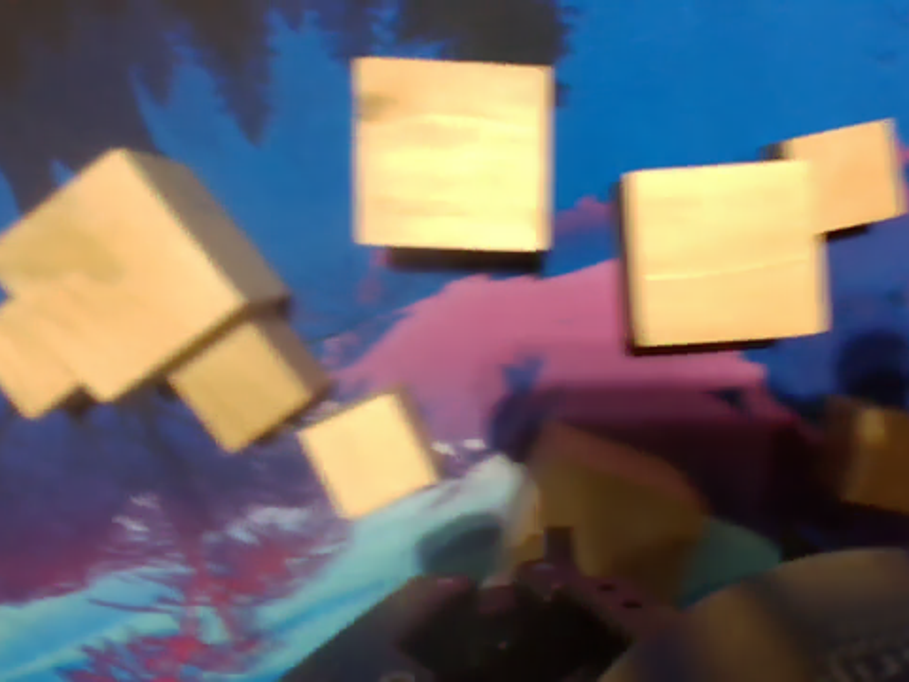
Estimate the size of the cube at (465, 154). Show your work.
Real size ≈ 5.2 cm
Edges: (355, 152), (550, 156)
Size in pixels = √((550 - 355)² + (156 - 152)²) = 195 px
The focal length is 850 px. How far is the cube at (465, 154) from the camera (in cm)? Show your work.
Distance from the camera = focal length × real size / size in pixels = 850 × 5.2 / 195 = 22.7 cm
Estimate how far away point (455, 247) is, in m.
0.230
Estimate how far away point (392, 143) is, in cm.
22.7
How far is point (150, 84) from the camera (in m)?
0.269
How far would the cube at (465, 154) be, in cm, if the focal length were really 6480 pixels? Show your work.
Distance from the camera = focal length × real size / size in pixels = 6480 × 5.2 / 195 = 172.8 cm
